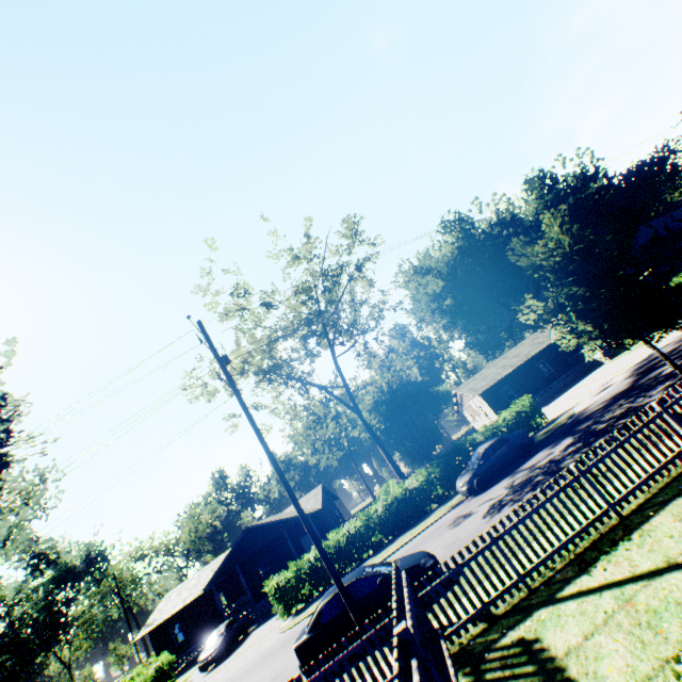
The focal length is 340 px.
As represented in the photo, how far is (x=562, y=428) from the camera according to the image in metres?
18.9

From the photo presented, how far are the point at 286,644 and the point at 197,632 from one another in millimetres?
25035

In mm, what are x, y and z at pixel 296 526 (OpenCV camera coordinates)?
(-4547, 19120, 35062)

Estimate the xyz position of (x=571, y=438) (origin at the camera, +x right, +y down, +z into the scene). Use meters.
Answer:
(10.64, 4.50, 15.73)

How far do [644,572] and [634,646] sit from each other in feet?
4.88

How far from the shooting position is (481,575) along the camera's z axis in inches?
348

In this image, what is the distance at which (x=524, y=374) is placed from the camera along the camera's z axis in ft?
122

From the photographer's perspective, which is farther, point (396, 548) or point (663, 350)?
point (663, 350)

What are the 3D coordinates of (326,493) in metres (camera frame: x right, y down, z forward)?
(-1.82, 19.30, 43.03)

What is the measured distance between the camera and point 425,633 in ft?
18.6

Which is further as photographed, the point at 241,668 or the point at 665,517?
the point at 241,668

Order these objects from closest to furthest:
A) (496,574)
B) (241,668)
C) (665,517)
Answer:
(665,517)
(496,574)
(241,668)

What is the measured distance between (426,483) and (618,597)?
18.2 m

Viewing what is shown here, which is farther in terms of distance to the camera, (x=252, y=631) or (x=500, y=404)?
(x=500, y=404)

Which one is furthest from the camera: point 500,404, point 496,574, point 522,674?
point 500,404

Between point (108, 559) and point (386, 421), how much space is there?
71257 millimetres

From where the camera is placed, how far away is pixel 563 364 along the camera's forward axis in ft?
122

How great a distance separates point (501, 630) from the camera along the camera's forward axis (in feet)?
21.3

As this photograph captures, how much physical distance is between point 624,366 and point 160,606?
49023 mm

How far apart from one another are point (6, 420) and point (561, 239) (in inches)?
815

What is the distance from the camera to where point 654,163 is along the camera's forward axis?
67.2 meters

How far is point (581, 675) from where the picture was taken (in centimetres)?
456

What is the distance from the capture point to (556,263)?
1143 cm
